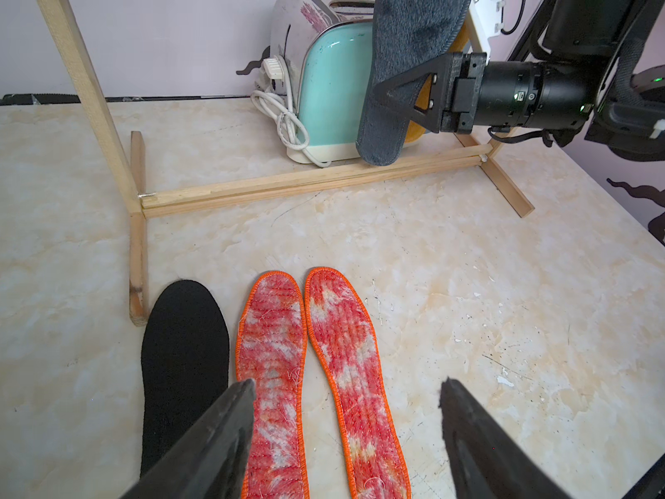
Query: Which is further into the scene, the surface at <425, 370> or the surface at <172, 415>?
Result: The surface at <425, 370>.
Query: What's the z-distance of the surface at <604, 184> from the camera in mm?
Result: Around 655 mm.
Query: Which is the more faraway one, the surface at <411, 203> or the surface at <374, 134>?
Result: The surface at <411, 203>.
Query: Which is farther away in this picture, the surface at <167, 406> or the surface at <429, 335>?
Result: The surface at <429, 335>.
